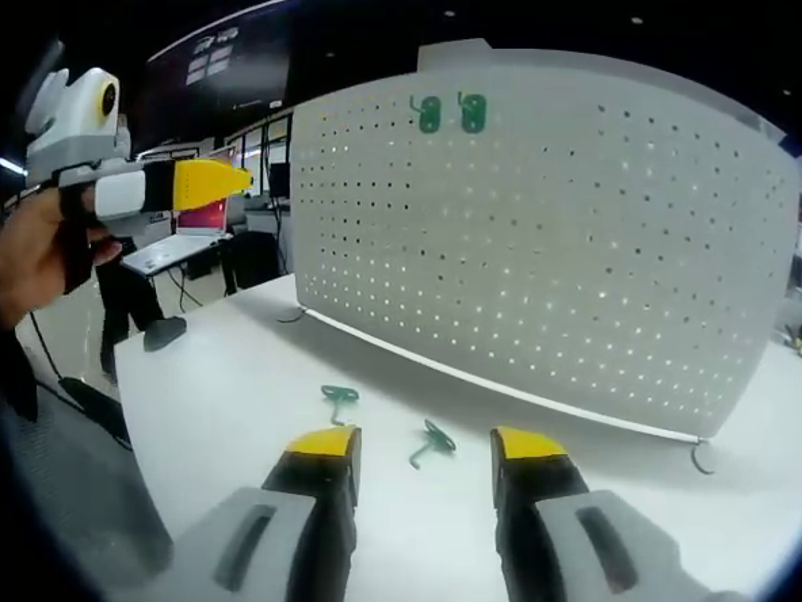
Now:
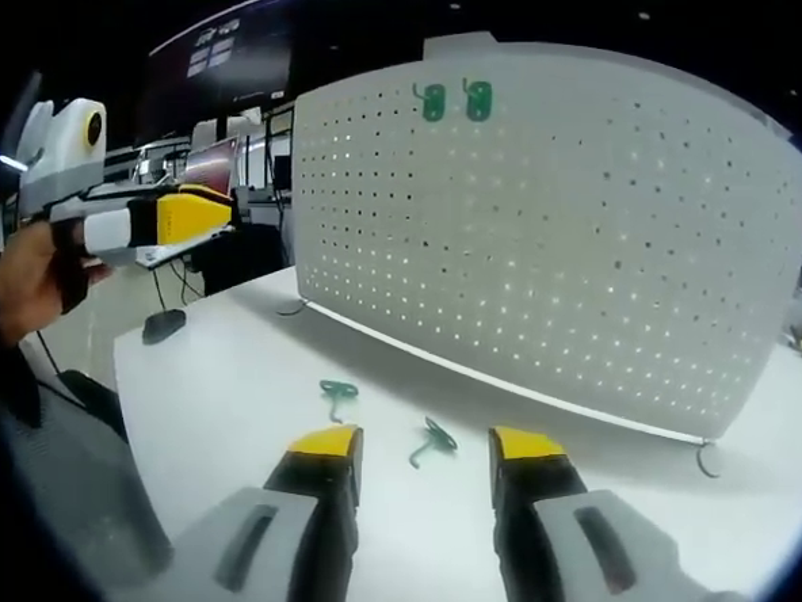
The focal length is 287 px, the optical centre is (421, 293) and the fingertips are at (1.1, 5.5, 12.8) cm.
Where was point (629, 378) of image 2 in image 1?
[622, 380]
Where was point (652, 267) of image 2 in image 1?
[643, 273]
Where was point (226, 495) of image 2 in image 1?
[225, 496]
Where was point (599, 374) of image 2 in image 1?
[593, 377]
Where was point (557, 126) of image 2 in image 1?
[550, 137]
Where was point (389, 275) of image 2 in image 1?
[387, 283]
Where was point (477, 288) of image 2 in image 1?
[473, 294]
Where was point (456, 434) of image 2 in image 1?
[455, 436]
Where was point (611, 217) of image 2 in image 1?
[603, 225]
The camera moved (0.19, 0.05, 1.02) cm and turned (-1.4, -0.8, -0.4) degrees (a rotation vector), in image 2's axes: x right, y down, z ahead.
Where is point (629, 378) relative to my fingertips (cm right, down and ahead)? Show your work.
Match in image 1: (622, 380)
Lens distortion: too large to triangulate
Depth ≈ 23.8 cm
Right of the camera ≈ 22.2 cm
Down from the camera ≈ 9.1 cm
Offset = (right, down, depth) - fingertips = (22.2, 9.1, 23.8) - (1.1, 5.5, 12.8) = (21.1, 3.6, 11.0) cm
Would the fingertips close on that exact spot? no
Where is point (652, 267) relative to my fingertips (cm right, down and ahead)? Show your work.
Match in image 1: (643, 273)
Lens distortion: too large to triangulate
Depth ≈ 19.9 cm
Right of the camera ≈ 21.1 cm
Down from the camera ≈ -2.4 cm
Offset = (right, down, depth) - fingertips = (21.1, -2.4, 19.9) - (1.1, 5.5, 12.8) = (20.0, -7.9, 7.1) cm
Would the fingertips close on that exact spot? no
